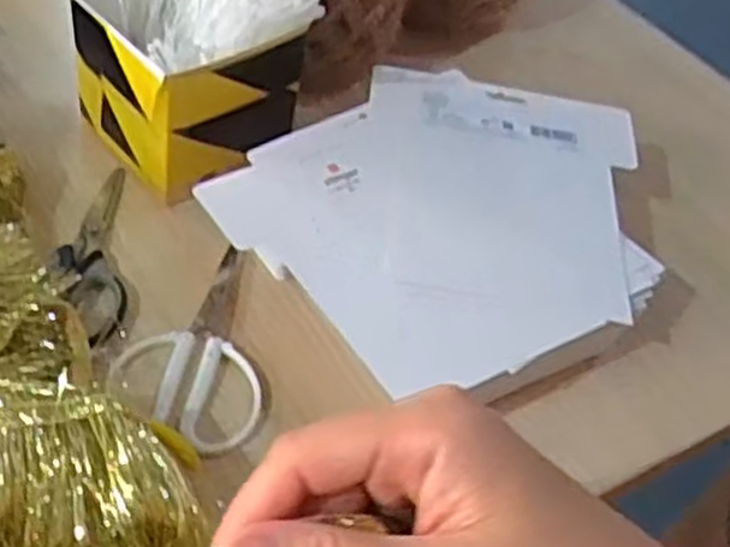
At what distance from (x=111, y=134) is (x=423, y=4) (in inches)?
11.02

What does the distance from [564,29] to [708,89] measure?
119mm

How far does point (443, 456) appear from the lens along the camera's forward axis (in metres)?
0.246

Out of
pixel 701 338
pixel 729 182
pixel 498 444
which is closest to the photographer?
pixel 498 444

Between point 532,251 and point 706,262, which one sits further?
point 706,262

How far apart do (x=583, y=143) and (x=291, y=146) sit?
18.1 cm

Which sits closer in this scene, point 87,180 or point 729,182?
point 87,180

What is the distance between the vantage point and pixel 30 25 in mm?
682

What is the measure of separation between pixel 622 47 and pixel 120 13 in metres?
0.412

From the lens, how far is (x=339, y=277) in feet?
1.579

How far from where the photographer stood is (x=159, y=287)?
1.721ft

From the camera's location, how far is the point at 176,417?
0.460 metres

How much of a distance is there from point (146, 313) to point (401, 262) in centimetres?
14.6

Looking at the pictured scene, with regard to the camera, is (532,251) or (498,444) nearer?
(498,444)

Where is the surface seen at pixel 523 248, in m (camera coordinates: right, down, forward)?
(0.085, -0.013, 0.522)

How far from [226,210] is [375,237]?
8.2 cm

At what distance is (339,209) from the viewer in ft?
1.680

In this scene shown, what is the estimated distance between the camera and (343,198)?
518 millimetres

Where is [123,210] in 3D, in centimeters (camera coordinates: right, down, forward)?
(-15.0, -3.9, 55.7)

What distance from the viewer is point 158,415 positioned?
1.510 feet

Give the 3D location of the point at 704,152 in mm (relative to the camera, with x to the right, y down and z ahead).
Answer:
(243, -87, 719)

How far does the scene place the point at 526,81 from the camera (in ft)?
2.468

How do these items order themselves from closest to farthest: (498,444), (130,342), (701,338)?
(498,444) < (130,342) < (701,338)
